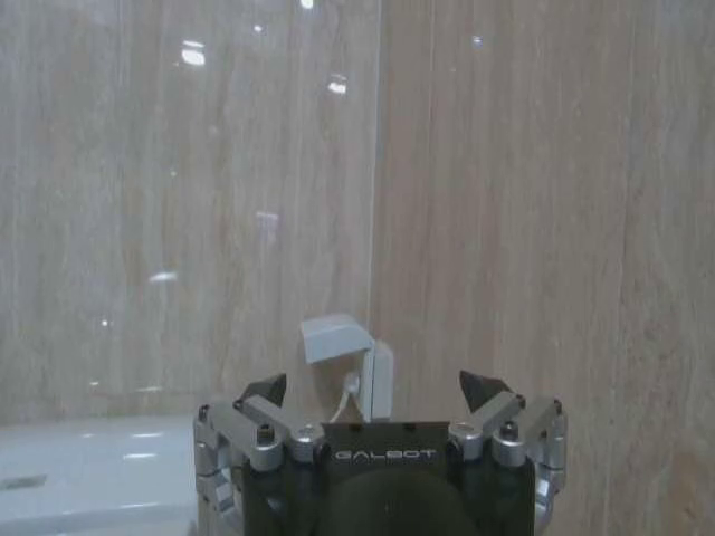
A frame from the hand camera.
which is deeper the white wall box at (339, 337) or point (363, 213)
Answer: point (363, 213)
Is it the case that point (563, 42) lies farther from the camera than point (422, 396)? Write 1 for yes and 0 for no.
Answer: 0
is point (670, 345) nearer to camera compared to point (172, 189)
Write 1 for yes and 0 for no.
Answer: 1
Depth reading at point (59, 237), in mm? No need to be exact. Just the number.
Answer: 562
